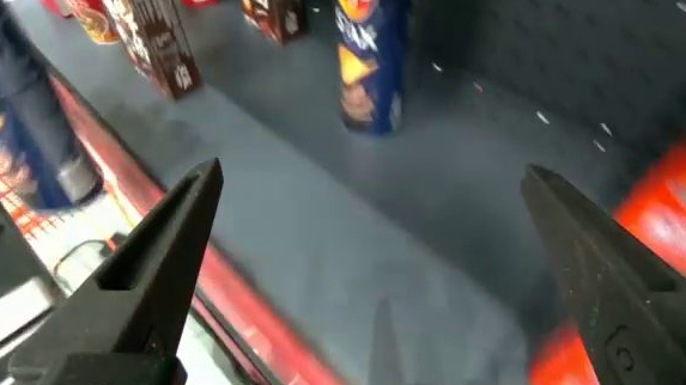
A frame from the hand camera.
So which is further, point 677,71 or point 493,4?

Point 493,4.

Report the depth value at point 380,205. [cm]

Roughly 37.9 cm.

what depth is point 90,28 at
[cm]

Roughly 54.1 cm.

